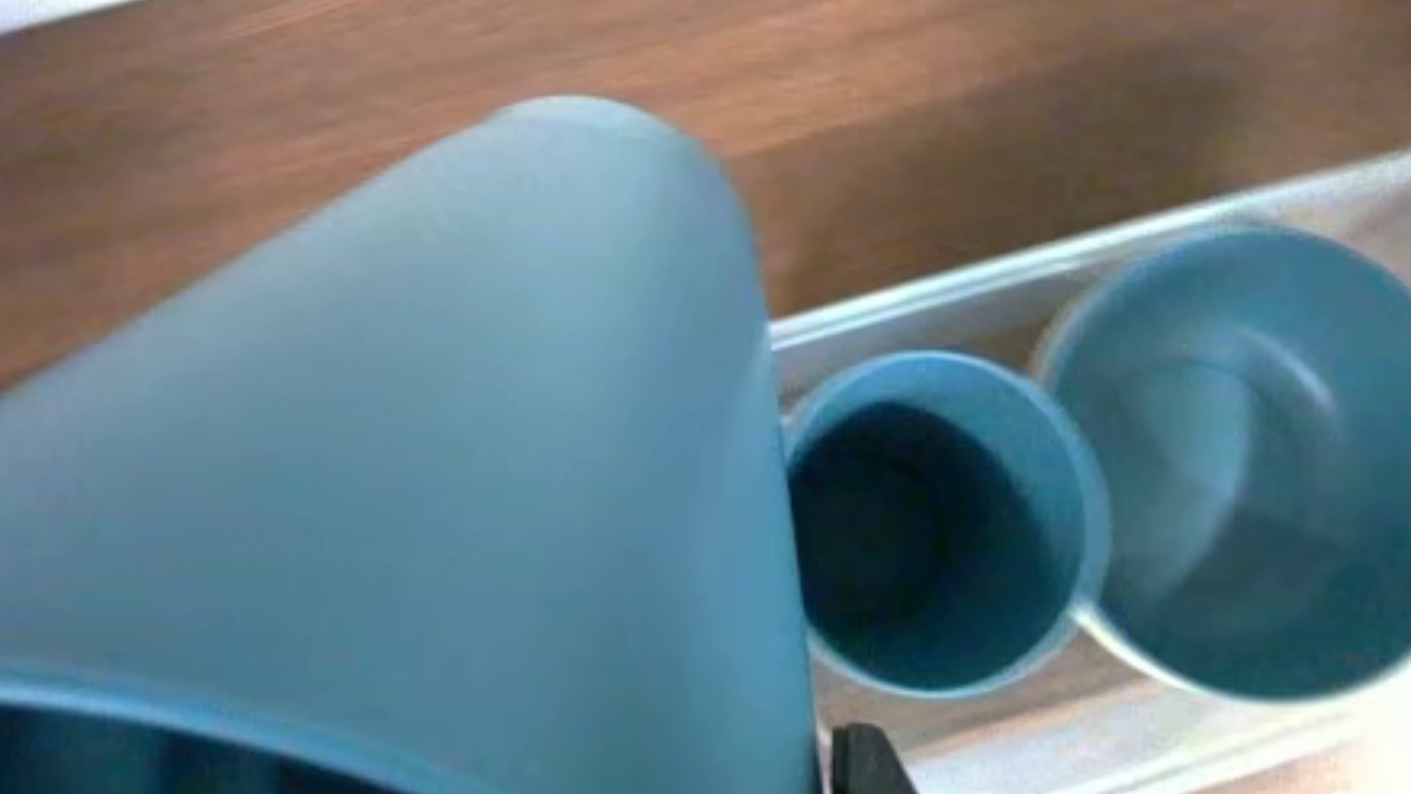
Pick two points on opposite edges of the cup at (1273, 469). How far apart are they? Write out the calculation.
Actual size ≈ 16.6 cm
Edge pixels: (1231, 230), (1314, 695)
Apparent size = √((1314 − 1231)² + (695 − 230)²) = 472 px
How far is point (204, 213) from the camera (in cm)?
44.7
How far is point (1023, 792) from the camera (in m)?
0.434
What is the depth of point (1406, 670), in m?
0.354
